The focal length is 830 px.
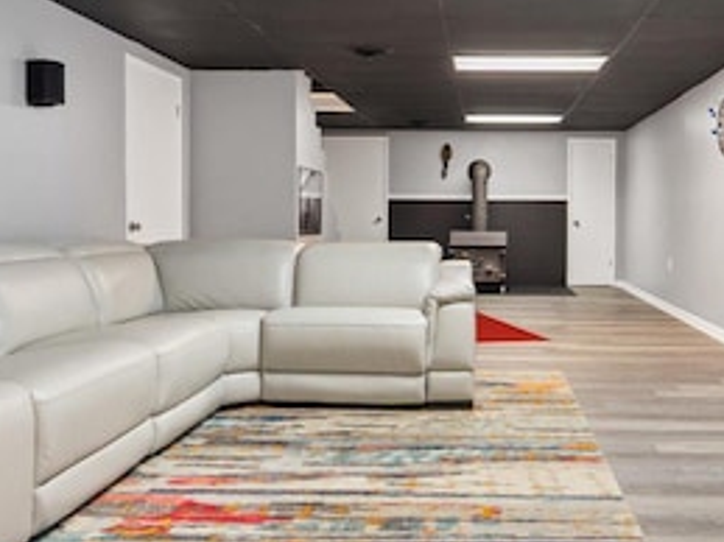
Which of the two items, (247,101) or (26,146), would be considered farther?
(247,101)

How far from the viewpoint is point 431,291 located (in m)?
4.43

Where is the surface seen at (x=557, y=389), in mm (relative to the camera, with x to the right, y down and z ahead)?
(1173, 701, 4807)

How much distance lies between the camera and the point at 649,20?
4.92 metres

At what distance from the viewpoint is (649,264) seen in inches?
383

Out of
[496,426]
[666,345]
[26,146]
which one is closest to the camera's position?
[496,426]

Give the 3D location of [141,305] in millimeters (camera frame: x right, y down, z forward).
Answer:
(-1188, 185, 4844)

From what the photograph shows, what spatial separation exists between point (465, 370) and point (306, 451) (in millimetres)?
1065

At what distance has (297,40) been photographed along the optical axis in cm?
605

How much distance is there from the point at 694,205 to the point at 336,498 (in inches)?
227

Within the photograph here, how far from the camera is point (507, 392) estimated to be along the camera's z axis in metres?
4.76

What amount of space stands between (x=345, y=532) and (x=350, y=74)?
5.30 meters

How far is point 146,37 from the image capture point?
6236 mm

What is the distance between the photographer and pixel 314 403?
4.53 m

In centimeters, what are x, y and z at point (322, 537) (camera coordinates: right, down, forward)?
(-11, 84, 271)

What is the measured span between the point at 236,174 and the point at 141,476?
180 inches

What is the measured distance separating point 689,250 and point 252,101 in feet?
14.4

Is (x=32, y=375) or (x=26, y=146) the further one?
(x=26, y=146)

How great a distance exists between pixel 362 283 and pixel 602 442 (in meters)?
1.77

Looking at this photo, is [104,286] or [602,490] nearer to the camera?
[602,490]

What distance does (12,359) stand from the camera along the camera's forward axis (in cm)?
319

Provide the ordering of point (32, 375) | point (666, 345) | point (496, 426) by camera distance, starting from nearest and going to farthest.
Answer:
point (32, 375) < point (496, 426) < point (666, 345)

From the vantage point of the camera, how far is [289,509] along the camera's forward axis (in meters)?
2.97
